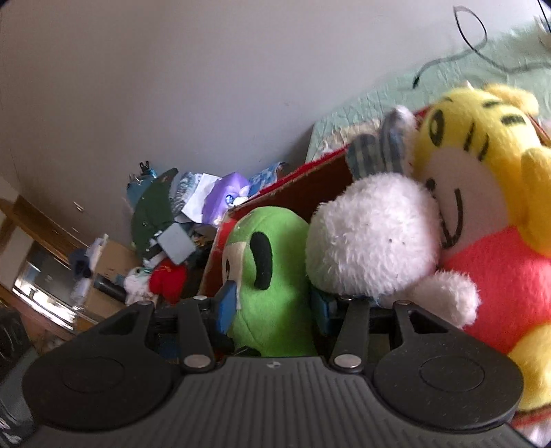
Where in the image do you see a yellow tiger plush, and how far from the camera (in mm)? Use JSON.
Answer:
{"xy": [481, 145], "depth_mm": 80}

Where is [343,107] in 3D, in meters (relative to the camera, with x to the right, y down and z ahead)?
(0.157, -0.262, 0.528)

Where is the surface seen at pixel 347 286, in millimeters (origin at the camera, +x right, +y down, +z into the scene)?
(30, 27, 100)

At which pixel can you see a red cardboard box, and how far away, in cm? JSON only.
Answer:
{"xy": [309, 176], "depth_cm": 21.8}

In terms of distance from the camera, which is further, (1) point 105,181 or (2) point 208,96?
(1) point 105,181

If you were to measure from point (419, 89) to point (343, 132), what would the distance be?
0.178 meters

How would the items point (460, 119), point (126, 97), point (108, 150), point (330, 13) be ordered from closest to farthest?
1. point (460, 119)
2. point (330, 13)
3. point (126, 97)
4. point (108, 150)

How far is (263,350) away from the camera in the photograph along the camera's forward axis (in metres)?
0.134

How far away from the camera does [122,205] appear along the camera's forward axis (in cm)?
116.9

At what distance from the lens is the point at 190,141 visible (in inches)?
28.79

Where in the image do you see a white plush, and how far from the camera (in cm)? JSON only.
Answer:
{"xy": [371, 234], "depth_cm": 9.7}

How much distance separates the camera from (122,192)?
106.2cm

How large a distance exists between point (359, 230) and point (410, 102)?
401mm

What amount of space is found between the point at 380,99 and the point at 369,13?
186 millimetres

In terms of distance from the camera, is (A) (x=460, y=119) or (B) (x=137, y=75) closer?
(A) (x=460, y=119)

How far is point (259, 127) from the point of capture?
64.7 cm

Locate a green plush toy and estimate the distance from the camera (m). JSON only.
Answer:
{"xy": [272, 276], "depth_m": 0.143}

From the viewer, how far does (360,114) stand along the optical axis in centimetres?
46.4

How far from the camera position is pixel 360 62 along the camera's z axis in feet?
1.454

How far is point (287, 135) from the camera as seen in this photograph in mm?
650

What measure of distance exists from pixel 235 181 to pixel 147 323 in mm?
562
